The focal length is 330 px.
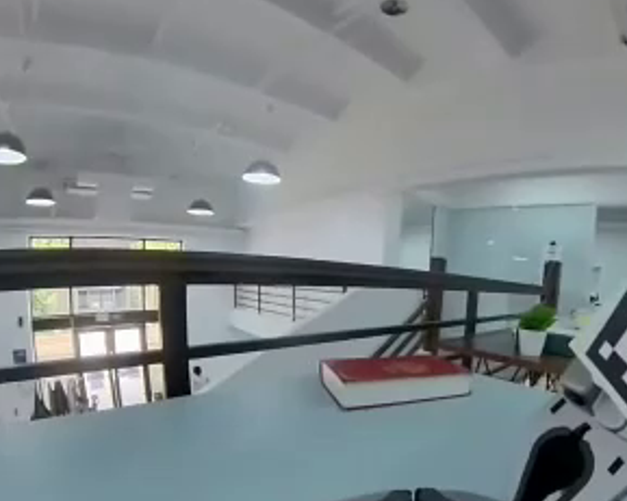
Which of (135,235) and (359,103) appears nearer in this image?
(359,103)

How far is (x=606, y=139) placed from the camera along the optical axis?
244.2cm

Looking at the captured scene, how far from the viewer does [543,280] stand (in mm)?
2680

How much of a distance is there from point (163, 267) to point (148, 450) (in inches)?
17.82

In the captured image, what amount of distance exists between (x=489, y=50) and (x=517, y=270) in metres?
3.225

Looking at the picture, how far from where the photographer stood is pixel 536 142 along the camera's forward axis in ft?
10.073

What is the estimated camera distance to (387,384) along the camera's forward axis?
52.7 cm

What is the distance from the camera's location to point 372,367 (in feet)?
2.010

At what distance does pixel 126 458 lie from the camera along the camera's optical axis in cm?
35.2

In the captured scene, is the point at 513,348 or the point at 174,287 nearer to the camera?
the point at 174,287

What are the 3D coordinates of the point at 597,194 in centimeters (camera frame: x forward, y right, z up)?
(356.8, 385.6, 105.1)

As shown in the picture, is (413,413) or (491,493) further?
(413,413)

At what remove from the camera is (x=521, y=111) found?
10.635ft

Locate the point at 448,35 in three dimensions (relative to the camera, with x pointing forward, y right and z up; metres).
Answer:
(3.529, 1.403, 2.658)

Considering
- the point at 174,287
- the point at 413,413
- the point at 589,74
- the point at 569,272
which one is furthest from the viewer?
the point at 569,272

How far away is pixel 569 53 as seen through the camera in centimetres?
276.9

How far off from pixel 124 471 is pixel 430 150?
4591mm

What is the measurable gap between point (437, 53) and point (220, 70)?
2.845m

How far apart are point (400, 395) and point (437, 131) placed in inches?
171.69

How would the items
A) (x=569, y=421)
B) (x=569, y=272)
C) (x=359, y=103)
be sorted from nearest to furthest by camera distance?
(x=569, y=421) → (x=569, y=272) → (x=359, y=103)

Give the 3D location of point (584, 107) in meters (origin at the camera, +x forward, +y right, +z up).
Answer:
(2.646, 2.632, 1.697)

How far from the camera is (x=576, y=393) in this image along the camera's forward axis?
142 mm

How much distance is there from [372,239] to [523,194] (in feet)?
8.122
